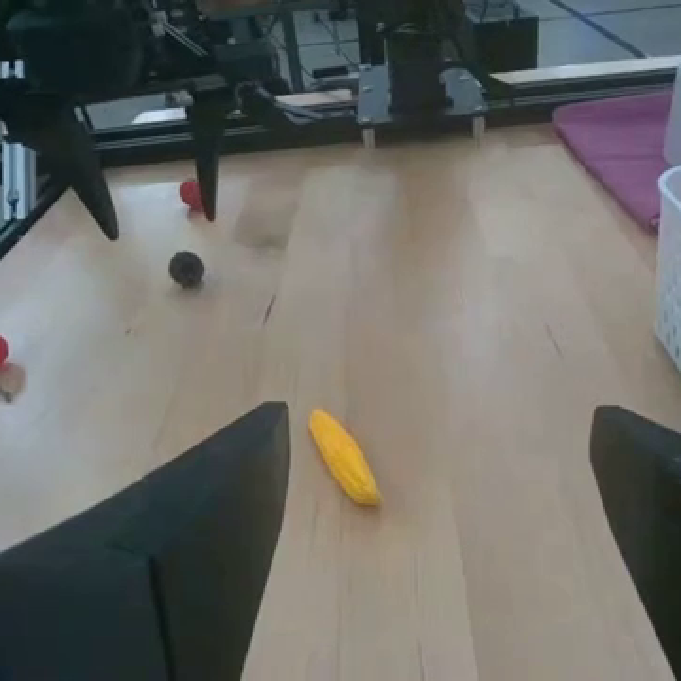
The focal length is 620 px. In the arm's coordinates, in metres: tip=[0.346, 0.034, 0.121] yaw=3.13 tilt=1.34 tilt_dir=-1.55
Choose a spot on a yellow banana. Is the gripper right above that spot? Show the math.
Yellow banana: at (343, 456)
Where the gripper would land: below the picture
Gap right in the picture ~ -0.044 m
Gap up in the picture ~ 0.115 m
Picture right, in the arm's axes = (cos(yaw), sin(yaw)) = (cos(3.13), sin(3.13)) = (-1.000, 0.012)
Picture up, in the arm's axes = (-sin(yaw), cos(yaw)) = (-0.012, -1.000)
Move = gap right * picture right + gap up * picture up = -0.044 * (-1.000, 0.012) + 0.115 * (-0.012, -1.000) = (0.043, -0.116) m
New position = tip + move = (0.346, 0.034) + (0.043, -0.116) = (0.389, -0.082) m
Distance to move = sqrt(0.043**2 + (-0.116)**2) = 0.124 m
Lined up (within 0.02 m)? 0.124 >= 0.02, so no
